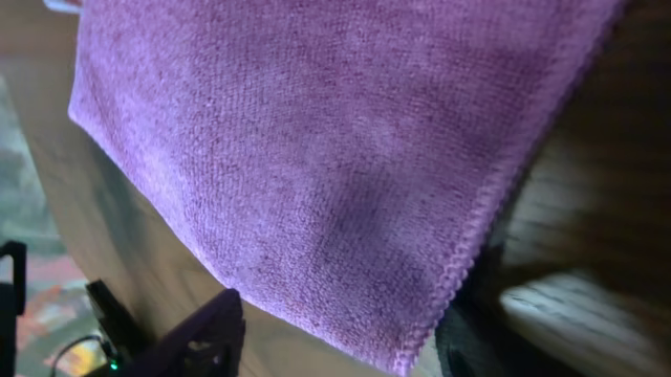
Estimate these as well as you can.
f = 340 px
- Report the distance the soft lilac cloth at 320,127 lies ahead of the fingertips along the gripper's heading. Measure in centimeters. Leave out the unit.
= 2.5
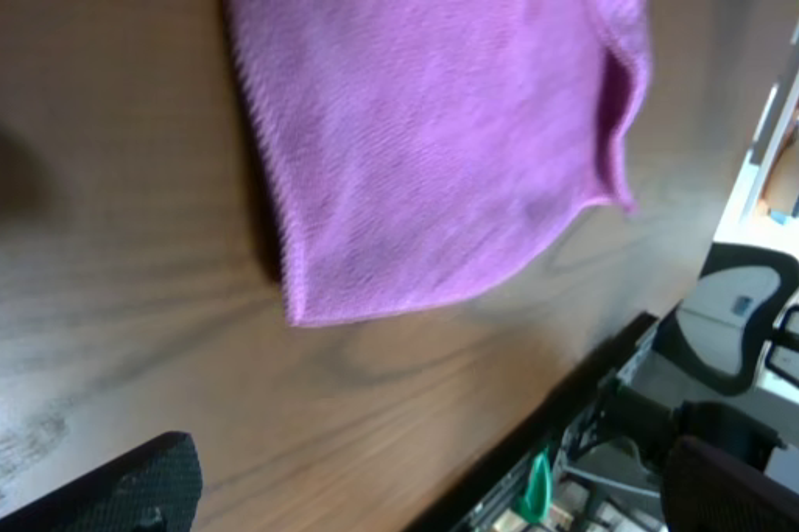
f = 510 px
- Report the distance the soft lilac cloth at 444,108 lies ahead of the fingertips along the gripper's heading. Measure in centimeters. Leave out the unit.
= 13.7
